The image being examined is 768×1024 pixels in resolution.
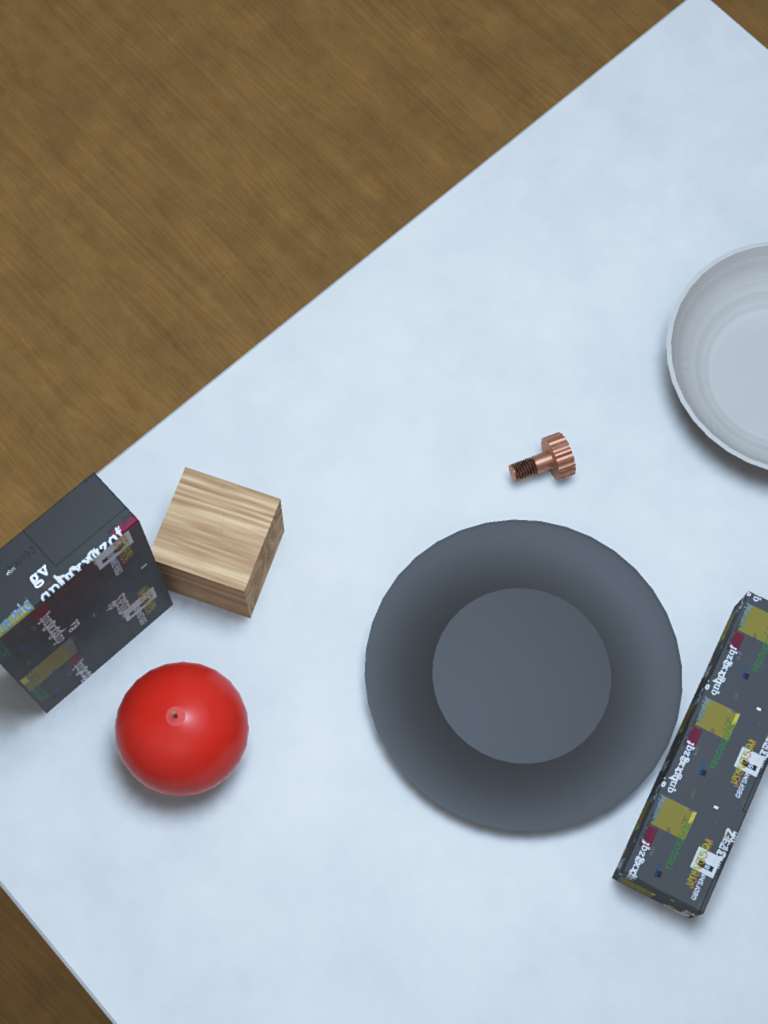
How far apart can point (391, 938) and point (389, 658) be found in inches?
6.38

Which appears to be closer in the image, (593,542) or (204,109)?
(593,542)

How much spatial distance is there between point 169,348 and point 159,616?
0.964 m

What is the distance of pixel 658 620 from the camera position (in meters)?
0.922

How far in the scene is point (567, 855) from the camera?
34.97 inches

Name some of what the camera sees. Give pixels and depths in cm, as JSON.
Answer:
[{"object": "cube", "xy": [218, 541], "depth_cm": 88.3}]

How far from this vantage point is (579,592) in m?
0.933

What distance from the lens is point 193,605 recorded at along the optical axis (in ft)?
3.059

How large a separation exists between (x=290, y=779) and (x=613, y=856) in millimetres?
195

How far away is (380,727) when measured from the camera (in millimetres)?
896

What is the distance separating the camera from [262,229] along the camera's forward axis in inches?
74.98

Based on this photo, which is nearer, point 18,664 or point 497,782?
point 18,664

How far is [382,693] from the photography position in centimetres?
90.4

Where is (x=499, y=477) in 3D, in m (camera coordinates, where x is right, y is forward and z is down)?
(0.073, 0.964, -0.022)

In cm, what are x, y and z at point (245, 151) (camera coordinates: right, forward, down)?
(-17.7, 194.1, -46.2)

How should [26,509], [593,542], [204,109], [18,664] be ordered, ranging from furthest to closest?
[204,109] > [26,509] > [593,542] > [18,664]

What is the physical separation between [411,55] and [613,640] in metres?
1.271

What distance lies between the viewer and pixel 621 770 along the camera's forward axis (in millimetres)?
893
